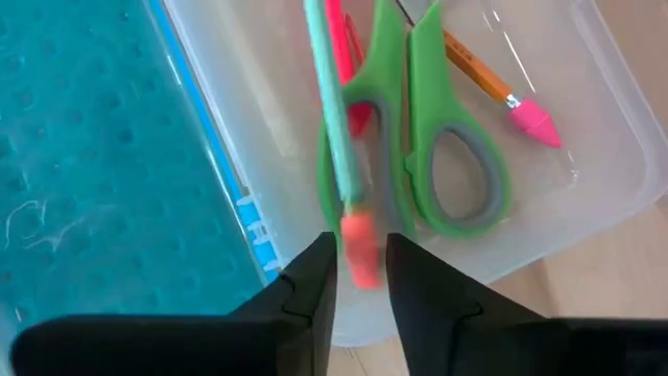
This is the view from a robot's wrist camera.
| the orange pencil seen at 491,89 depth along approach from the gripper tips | 5.1 cm |
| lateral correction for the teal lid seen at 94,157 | left |
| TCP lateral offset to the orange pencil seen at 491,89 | right: 5.5 cm |
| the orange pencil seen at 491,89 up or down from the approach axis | up |
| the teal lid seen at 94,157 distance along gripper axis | 4.6 cm |
